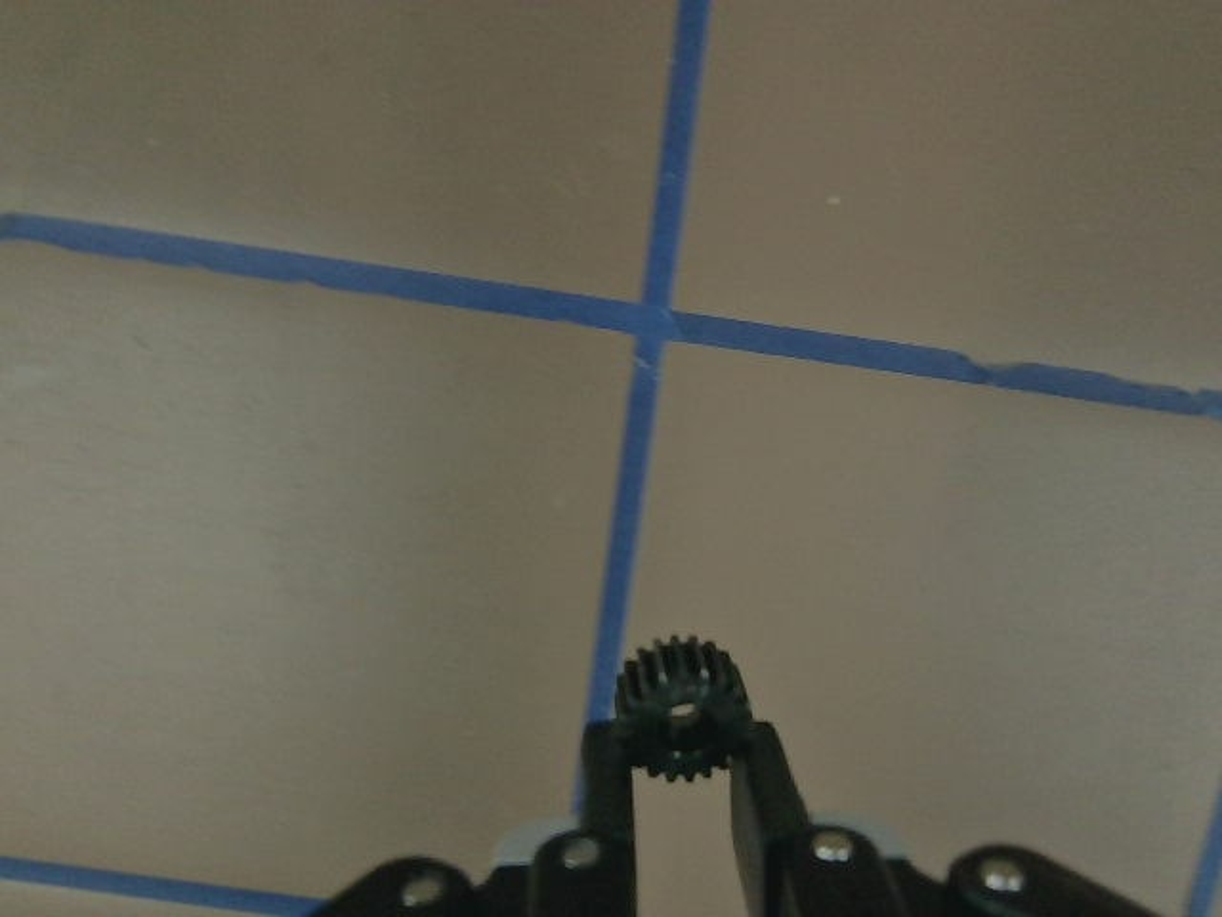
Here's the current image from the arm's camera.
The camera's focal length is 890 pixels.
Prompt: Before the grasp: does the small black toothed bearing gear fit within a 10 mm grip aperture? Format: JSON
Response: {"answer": false}

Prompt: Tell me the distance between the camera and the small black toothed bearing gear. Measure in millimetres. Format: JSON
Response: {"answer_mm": 146}

